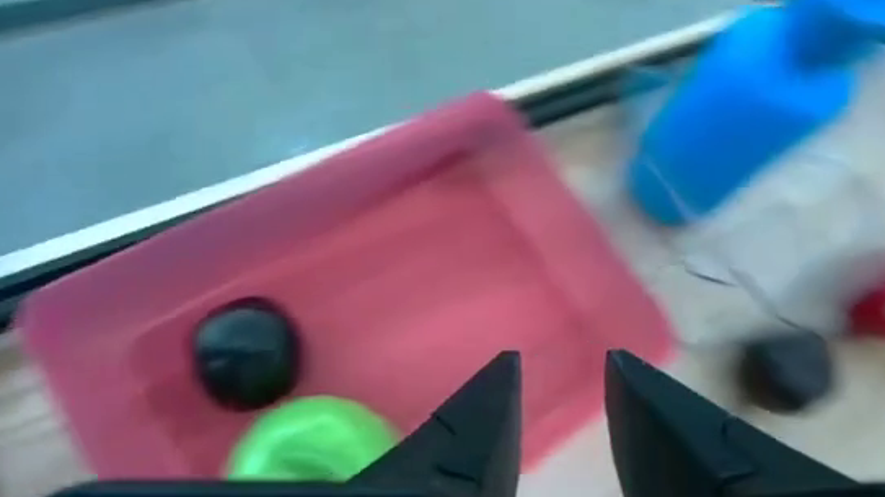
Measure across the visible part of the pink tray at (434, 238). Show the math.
Actual size ≈ 26.0 cm
Opposite edges: (89, 466), (602, 235)
Size in pixels = √((602 - 89)² + (466 - 235)²) = 563 px
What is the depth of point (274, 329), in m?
0.259
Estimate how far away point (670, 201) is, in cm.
35.4
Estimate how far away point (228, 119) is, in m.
1.257
